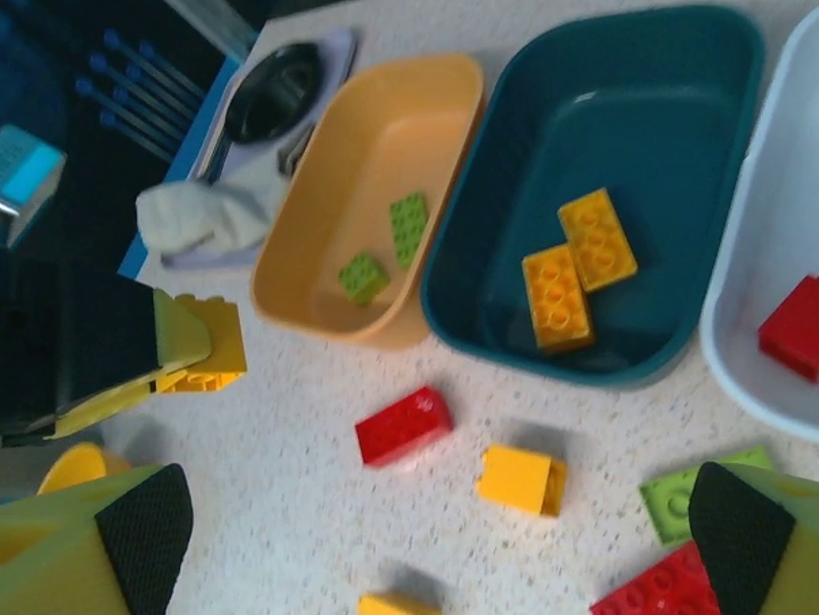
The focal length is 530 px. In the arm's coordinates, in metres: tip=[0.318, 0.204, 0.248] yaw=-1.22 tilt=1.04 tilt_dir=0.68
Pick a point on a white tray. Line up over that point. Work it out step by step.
White tray: at (795, 193)
Where the gripper would land: (658, 546)
Gap right in the picture ≈ 0.113 m
Gap up in the picture ≈ 0.182 m
Picture right, in the arm's axes = (cos(yaw), sin(yaw)) = (cos(-1.22), sin(-1.22)) = (0.344, -0.939)
Picture up, in the arm's axes = (-sin(yaw), cos(yaw)) = (0.939, 0.344)
Move = gap right × picture right + gap up × picture up = 0.113 × (0.344, -0.939) + 0.182 × (0.939, 0.344) = (0.210, -0.043) m
Goal = tip + move = (0.318, 0.204) + (0.210, -0.043) = (0.528, 0.161) m
Length of the move = √(0.210² + (-0.043)²) = 0.214 m
Lined up before moving (within 0.02 m)? 0.214 ≥ 0.02, so no
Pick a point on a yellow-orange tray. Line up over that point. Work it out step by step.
Yellow-orange tray: at (404, 113)
Where the gripper would land: (658, 546)
Gap right in the picture ≈ -0.148 m
Gap up in the picture ≈ 0.365 m
Picture right, in the arm's axes = (cos(yaw), sin(yaw)) = (cos(-1.22), sin(-1.22)) = (0.344, -0.939)
Picture up, in the arm's axes = (-sin(yaw), cos(yaw)) = (0.939, 0.344)
Move = gap right × picture right + gap up × picture up = -0.148 × (0.344, -0.939) + 0.365 × (0.939, 0.344) = (0.292, 0.265) m
Goal = tip + move = (0.318, 0.204) + (0.292, 0.265) = (0.610, 0.469) m
Length of the move = √(0.292² + 0.265²) = 0.394 m
Lined up before moving (within 0.02 m)? 0.394 ≥ 0.02, so no
